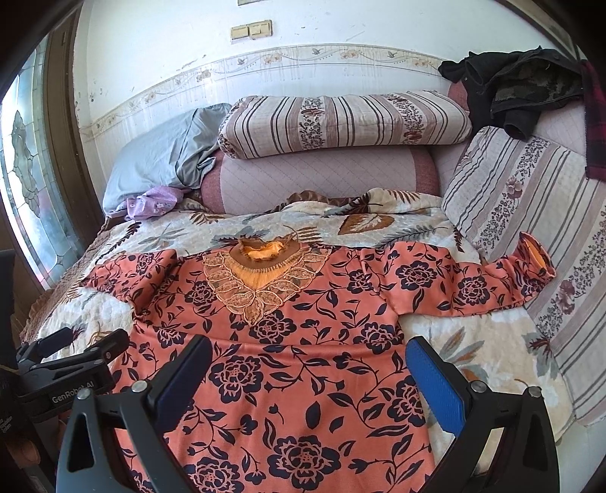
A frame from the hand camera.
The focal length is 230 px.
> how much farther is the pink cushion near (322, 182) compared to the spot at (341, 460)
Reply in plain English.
From the viewpoint, the pink cushion near (322, 182) is farther than the spot at (341, 460) by approximately 46.9 cm.
